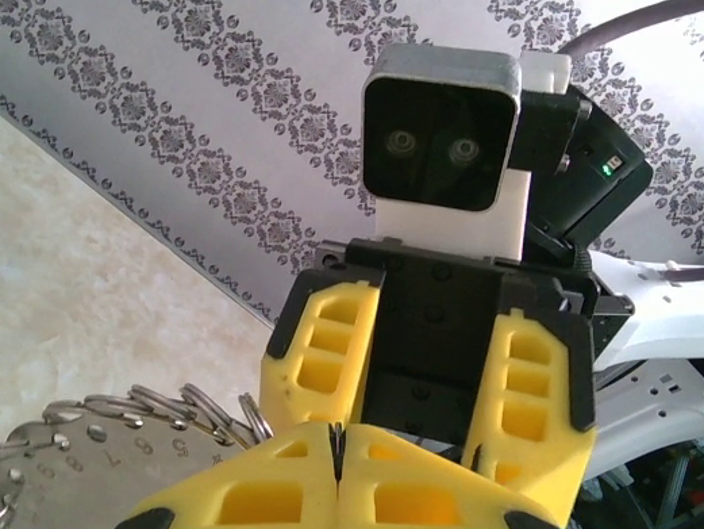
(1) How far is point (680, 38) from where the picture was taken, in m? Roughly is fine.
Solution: It's roughly 0.60 metres from the lens.
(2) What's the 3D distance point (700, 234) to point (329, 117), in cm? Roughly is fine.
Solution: That's roughly 51 centimetres.
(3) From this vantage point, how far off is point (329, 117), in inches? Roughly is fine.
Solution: Maybe 25 inches.
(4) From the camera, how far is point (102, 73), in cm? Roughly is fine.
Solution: About 62 centimetres.
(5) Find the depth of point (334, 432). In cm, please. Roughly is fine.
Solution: It's about 9 centimetres away.
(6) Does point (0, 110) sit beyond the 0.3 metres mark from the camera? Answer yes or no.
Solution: Yes.
